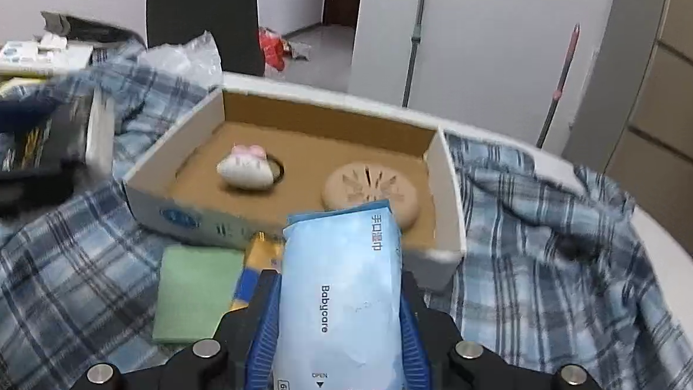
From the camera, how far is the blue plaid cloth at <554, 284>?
About 25.5 cm from the camera.
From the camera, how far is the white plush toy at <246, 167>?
About 29.1 cm from the camera.
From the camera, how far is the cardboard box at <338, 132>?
About 38.2 cm from the camera.
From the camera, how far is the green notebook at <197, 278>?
About 21.4 cm from the camera.
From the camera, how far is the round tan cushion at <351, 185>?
About 30.4 cm from the camera.
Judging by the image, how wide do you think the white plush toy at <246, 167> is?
About 4.4 cm across.
